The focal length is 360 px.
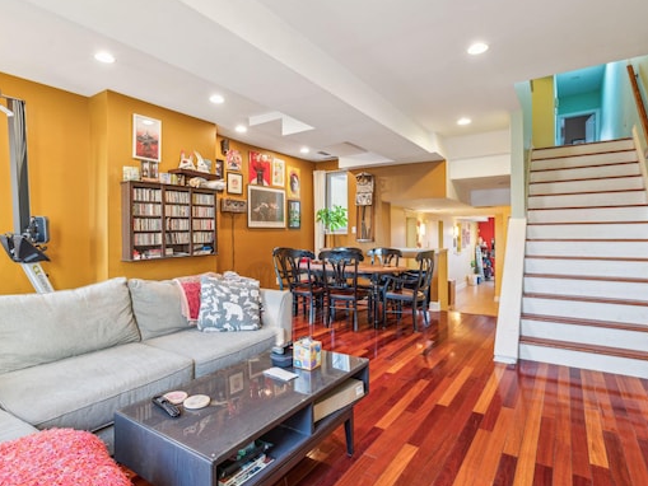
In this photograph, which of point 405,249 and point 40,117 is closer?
point 40,117

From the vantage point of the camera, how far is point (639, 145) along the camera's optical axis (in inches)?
189

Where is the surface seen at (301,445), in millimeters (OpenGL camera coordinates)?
(-106, -885, -1585)

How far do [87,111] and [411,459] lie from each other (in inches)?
169

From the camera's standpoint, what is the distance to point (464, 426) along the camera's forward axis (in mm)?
2265

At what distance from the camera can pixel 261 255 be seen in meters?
6.17

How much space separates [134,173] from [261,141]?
2461 millimetres

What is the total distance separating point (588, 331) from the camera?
3.38m

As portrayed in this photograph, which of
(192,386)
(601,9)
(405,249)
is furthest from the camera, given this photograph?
(405,249)

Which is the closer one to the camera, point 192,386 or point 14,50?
point 192,386

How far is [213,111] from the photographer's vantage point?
415 centimetres

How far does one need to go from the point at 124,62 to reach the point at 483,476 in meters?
3.79

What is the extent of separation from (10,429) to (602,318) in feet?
14.2

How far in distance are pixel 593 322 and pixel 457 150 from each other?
121 inches

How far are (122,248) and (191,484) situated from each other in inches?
121

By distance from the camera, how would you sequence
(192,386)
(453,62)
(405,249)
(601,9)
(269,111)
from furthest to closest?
(405,249) > (269,111) > (453,62) > (601,9) > (192,386)

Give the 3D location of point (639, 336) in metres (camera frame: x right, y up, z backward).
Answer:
(2.61, -0.77, -3.19)

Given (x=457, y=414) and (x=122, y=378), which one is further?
(x=457, y=414)

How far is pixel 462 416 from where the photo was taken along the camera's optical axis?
239cm

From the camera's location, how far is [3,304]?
1.92 metres

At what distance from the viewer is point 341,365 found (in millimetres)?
2000

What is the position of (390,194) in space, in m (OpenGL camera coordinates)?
(1.08, 0.83, -6.05)

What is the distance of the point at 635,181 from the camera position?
14.7ft
